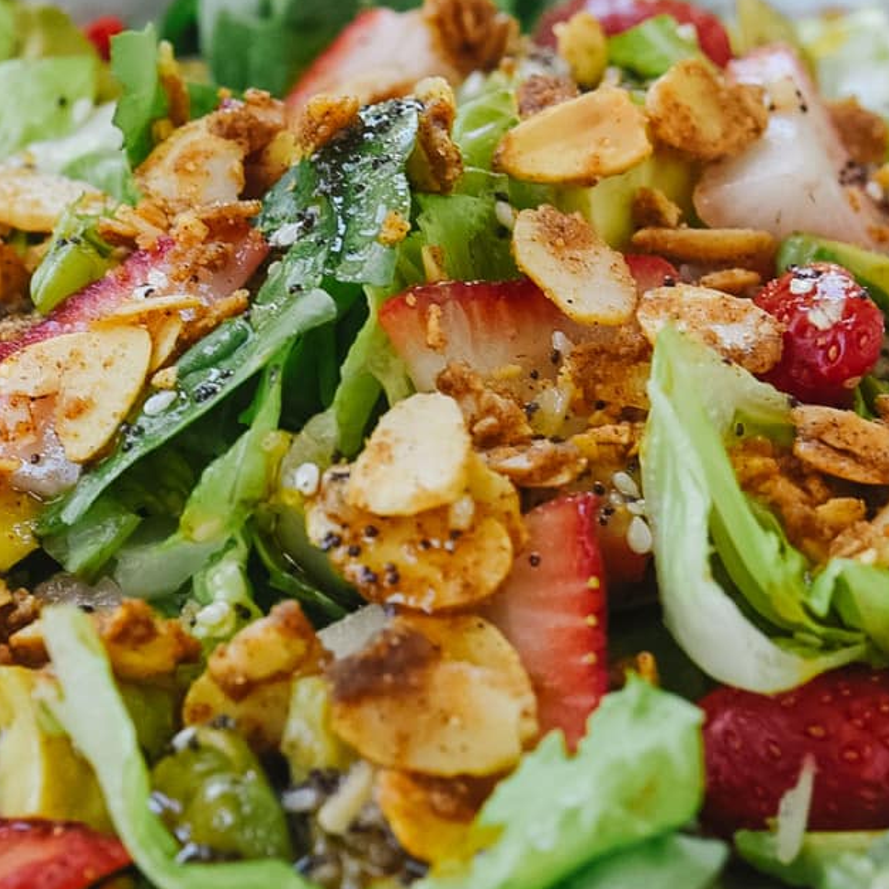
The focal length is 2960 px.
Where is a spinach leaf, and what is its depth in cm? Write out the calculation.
Position in the image: (293, 287)
Edge pixels: (54, 530), (416, 104)
Size in pixels = √((416 − 54)² + (530 − 104)²) = 559 px
Real size ≈ 5.4 cm
Distance from the camera = focal length × real size ÷ size in pixels = 2960 × 5.4 ÷ 559 = 28.6 cm
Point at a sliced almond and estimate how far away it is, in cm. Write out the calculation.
Position in the image: (436, 697)
Edge pixels: (331, 686), (536, 707)
Size in pixels = √((536 − 331)² + (707 − 686)²) = 206 px
Real size ≈ 1.8 cm
Distance from the camera = focal length × real size ÷ size in pixels = 2960 × 1.8 ÷ 206 = 25.9 cm
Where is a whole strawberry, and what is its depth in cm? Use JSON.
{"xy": [841, 750], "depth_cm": 25.9}
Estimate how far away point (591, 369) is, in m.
0.283
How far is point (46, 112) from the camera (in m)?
0.346
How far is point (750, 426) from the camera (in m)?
0.279
